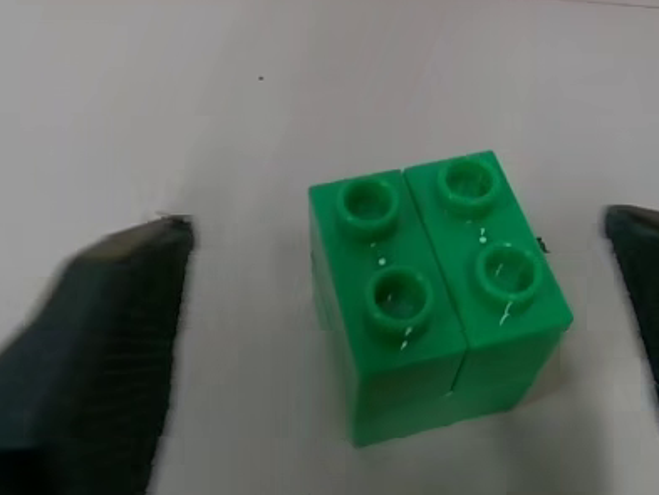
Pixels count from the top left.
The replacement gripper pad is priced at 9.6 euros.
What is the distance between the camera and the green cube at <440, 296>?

Approximately 0.099 metres

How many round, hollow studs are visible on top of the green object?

Four studs

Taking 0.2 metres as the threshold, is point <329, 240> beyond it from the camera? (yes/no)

No

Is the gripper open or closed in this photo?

The gripper is open.

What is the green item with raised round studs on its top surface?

Toy building blocks

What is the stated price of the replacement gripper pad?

The stated price of the replacement gripper pad is 9.6 euros.

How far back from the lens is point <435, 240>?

Approximately 0.104 metres

